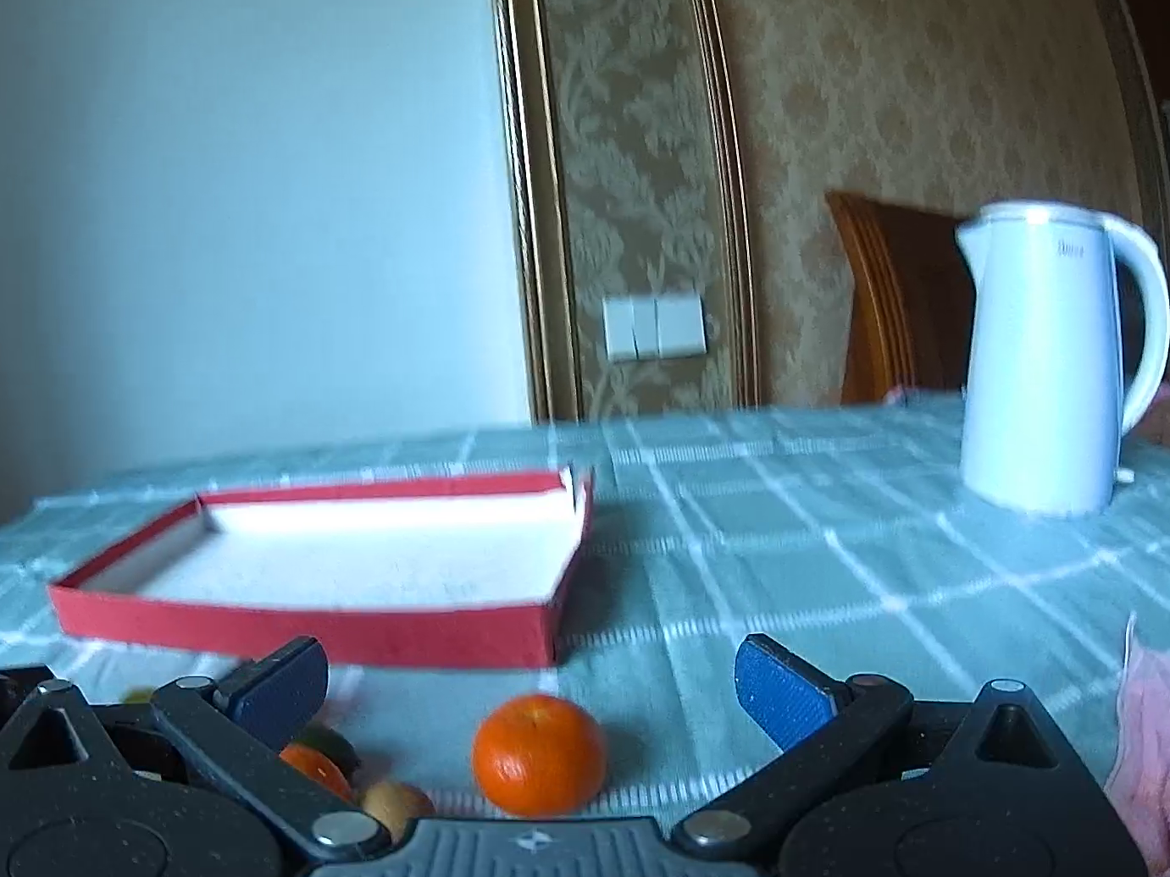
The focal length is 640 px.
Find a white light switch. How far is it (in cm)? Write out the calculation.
Position in the image: (677, 310)
Edges: (679, 294), (682, 356)
Apparent size = √((682 - 679)² + (356 - 294)²) = 62 px
Actual size ≈ 10.2 cm
Depth = focal length × actual size / apparent size = 640 × 10.2 / 62 = 105.3 cm
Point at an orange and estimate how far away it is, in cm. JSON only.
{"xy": [540, 749], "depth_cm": 18.1}
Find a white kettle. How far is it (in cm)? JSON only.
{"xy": [1049, 417], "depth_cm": 34.7}
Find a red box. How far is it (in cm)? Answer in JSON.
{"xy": [442, 570], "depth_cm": 37.5}
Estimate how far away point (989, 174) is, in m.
1.143
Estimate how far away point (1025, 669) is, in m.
0.209
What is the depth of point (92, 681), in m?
0.268
